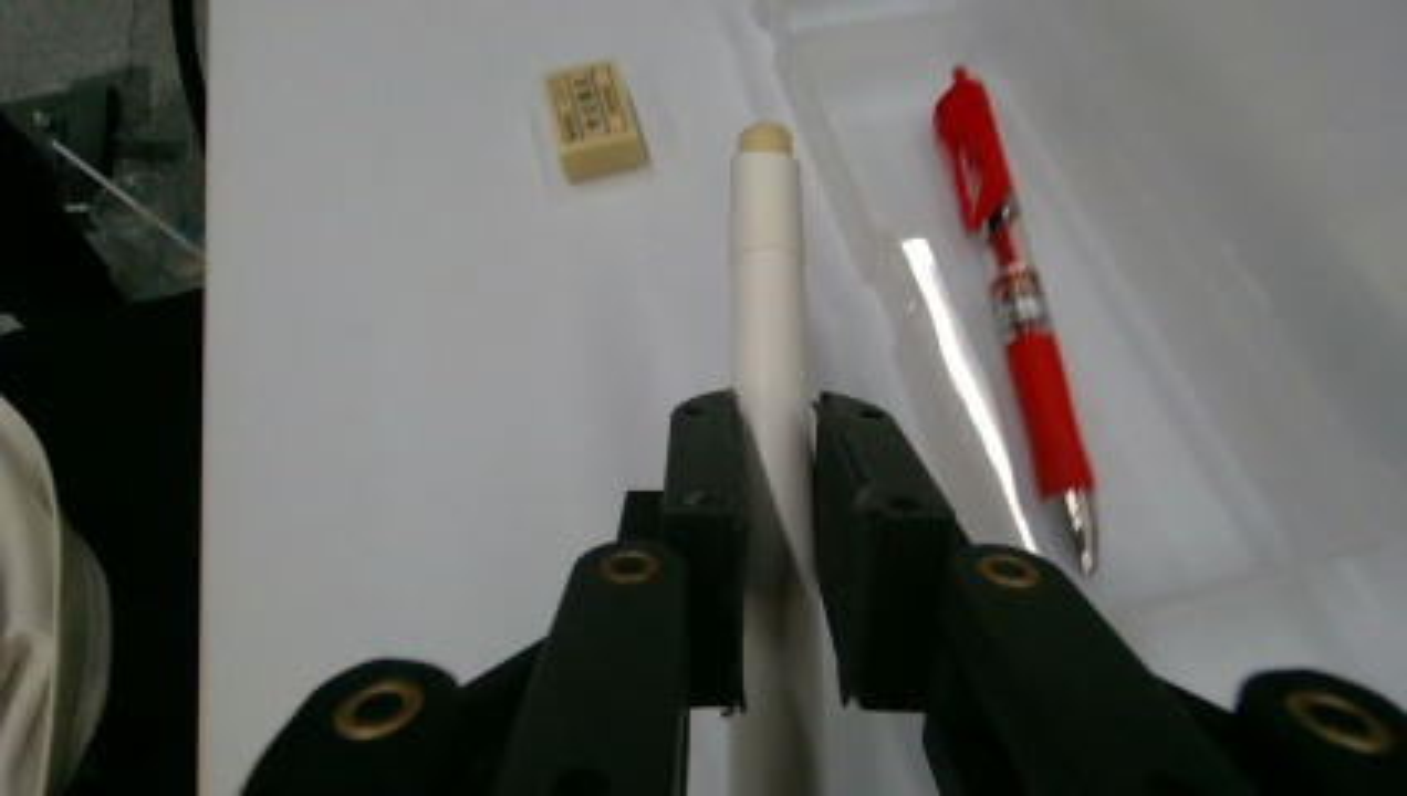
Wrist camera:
In camera coordinates, the small tan eraser at (x=592, y=124) has a depth of 19.9 centimetres.
The real width of the small tan eraser at (x=592, y=124) is roughly 2.4 centimetres.
As the crow flies, the red pen at (x=1010, y=306) to the small tan eraser at (x=592, y=124) is 12.0 centimetres.
Checking the red pen at (x=1010, y=306) against the white pen at (x=764, y=280), the one with less depth is the white pen.
